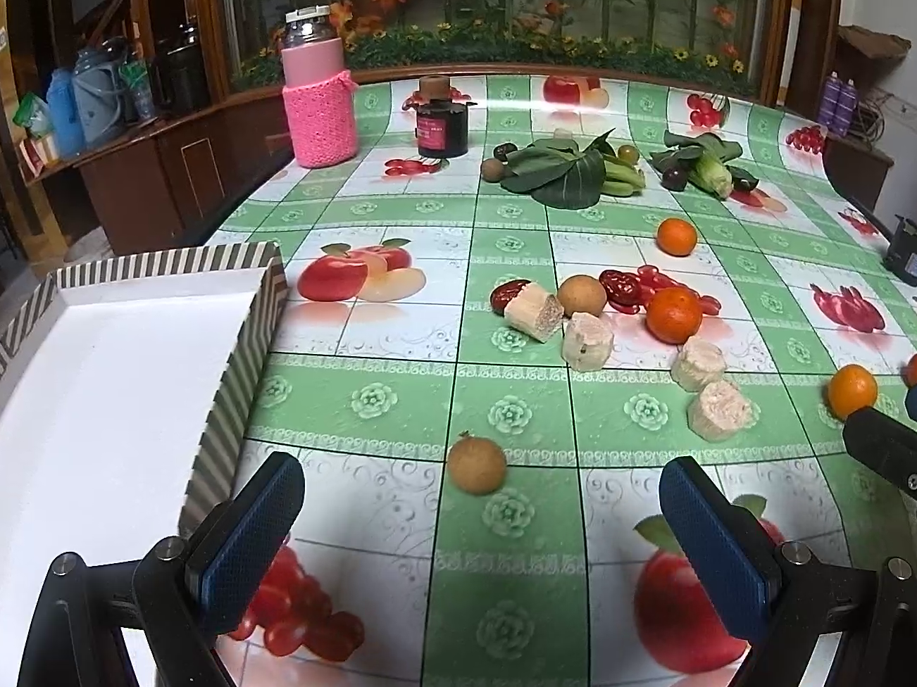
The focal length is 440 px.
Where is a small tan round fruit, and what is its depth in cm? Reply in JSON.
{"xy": [476, 462], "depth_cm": 16.2}
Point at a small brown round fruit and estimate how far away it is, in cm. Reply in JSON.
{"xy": [491, 167], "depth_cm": 38.1}
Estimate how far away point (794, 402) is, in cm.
20.2
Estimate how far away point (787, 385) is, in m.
0.212
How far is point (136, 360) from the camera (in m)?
0.208
